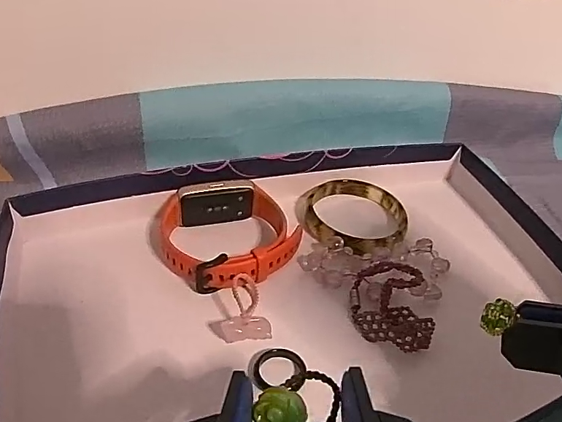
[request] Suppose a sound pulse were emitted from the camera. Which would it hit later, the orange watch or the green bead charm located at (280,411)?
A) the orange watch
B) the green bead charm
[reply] A)
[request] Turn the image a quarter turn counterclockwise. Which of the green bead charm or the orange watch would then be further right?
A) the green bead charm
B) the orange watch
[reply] A)
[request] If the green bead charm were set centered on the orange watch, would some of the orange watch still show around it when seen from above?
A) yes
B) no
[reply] A)
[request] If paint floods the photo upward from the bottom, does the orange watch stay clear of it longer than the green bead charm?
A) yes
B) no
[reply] A)
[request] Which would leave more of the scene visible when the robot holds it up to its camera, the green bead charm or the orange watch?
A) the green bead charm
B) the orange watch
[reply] A)
